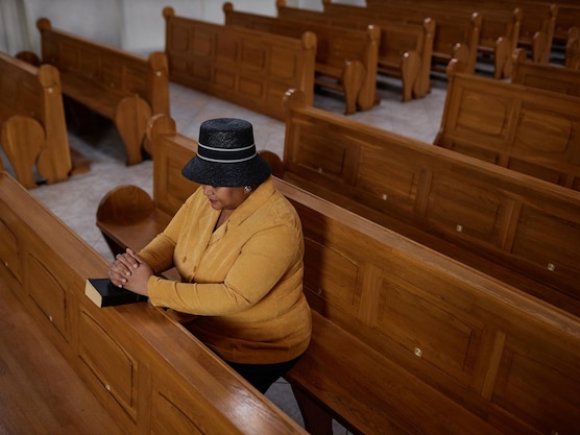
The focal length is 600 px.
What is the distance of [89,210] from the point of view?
15.5 ft

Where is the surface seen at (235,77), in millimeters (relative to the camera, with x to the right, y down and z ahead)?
(-670, -1708, 7358)

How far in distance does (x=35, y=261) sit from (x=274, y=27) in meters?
6.36

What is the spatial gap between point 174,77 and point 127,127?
123 inches

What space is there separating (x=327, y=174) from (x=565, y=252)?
5.25 feet

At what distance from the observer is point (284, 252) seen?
77.2 inches

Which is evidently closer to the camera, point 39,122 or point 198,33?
point 39,122

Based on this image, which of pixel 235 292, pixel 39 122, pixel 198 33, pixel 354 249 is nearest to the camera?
pixel 235 292

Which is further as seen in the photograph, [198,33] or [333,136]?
[198,33]

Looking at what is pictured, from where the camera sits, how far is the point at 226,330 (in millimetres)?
2154

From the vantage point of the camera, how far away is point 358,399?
2254 mm

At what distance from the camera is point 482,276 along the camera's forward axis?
207 centimetres

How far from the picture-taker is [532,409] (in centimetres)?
200

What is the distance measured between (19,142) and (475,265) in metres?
3.73

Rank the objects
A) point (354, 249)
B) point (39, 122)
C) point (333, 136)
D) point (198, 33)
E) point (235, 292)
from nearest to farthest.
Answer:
point (235, 292) < point (354, 249) < point (333, 136) < point (39, 122) < point (198, 33)

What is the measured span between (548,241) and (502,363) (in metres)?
1.03

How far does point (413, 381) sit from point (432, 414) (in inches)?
7.2

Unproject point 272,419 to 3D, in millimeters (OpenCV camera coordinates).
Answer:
(-41, 486, 1447)

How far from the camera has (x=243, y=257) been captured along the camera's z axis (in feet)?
6.38

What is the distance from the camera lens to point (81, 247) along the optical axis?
2199 mm

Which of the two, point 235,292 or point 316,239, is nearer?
point 235,292

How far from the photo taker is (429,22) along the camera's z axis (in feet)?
24.3

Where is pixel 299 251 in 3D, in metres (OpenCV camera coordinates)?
(0.03, 0.12, 2.07)
